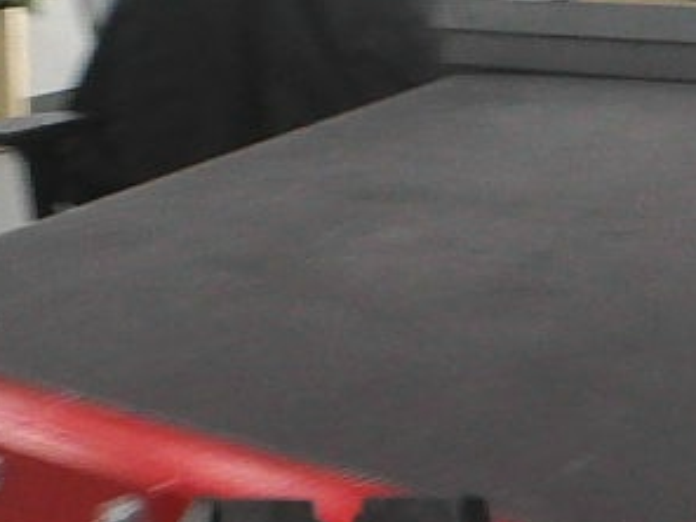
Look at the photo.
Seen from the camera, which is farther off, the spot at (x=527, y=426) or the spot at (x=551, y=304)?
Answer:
the spot at (x=551, y=304)
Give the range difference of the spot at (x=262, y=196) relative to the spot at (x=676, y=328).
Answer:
approximately 10.2 inches
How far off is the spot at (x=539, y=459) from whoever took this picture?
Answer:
approximately 19.3 inches
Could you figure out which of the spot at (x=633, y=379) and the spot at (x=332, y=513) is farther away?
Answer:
the spot at (x=633, y=379)
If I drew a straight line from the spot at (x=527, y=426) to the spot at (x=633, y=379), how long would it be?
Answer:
approximately 3.0 inches
